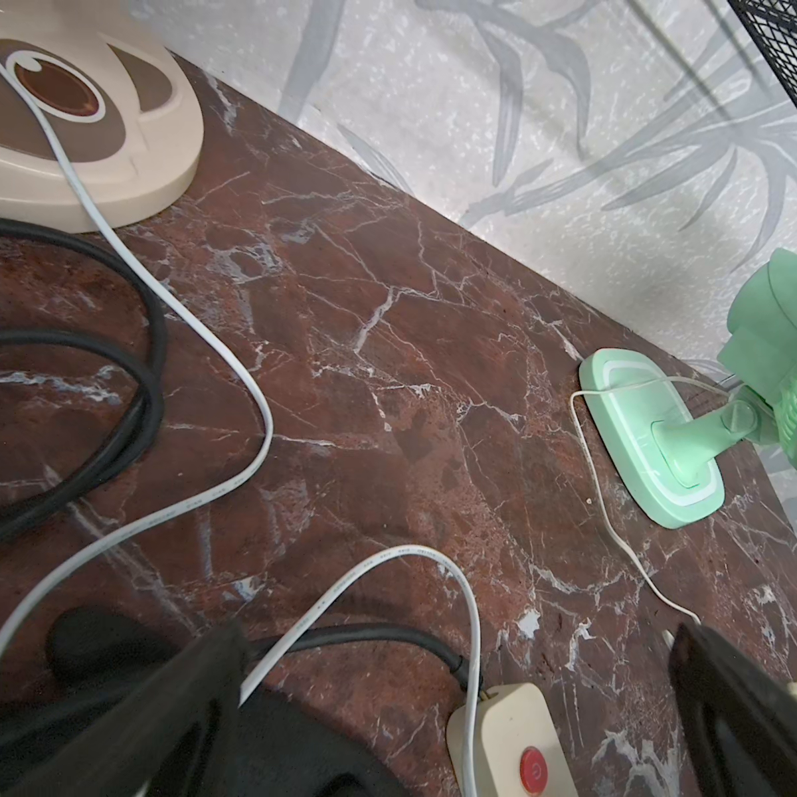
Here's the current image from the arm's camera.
Query: if the hand moves 4 cm straight ahead, does it still fall short of the red button at pixel (533, 768)
Result: yes
Query: Please say whether the red button at pixel (533, 768) lies to the right of the robot's hand.
Result: yes
Query: In the gripper's own frame, where vertically is the red button at pixel (533, 768) compared with the gripper's line of pointing? (in centimeters)
Result: down by 15.2
